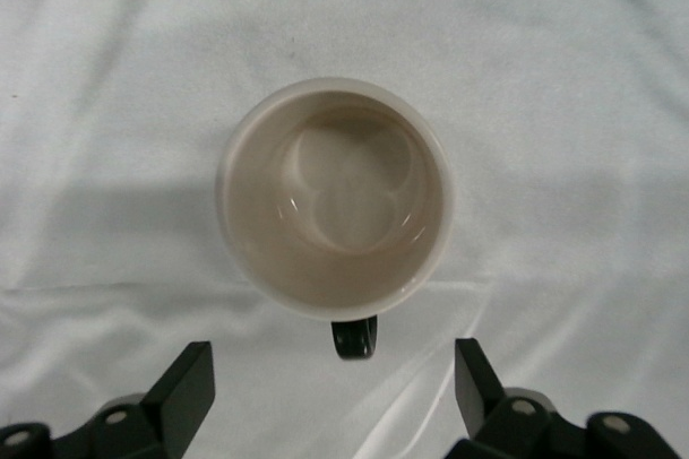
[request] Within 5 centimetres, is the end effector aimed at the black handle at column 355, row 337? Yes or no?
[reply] yes
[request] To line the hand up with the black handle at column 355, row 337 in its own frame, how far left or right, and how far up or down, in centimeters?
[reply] right 0.7 and down 2.5
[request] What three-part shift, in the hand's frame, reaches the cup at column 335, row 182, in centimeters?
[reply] left 0.5, up 5.4 and forward 8.7
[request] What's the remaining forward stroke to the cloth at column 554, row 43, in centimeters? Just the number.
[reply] 8.3
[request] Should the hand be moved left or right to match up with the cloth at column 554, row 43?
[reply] right
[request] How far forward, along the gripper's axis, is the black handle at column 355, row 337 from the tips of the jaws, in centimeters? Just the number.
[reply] 6.2
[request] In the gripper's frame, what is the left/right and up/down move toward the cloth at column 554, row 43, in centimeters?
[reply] right 11.3 and up 12.9
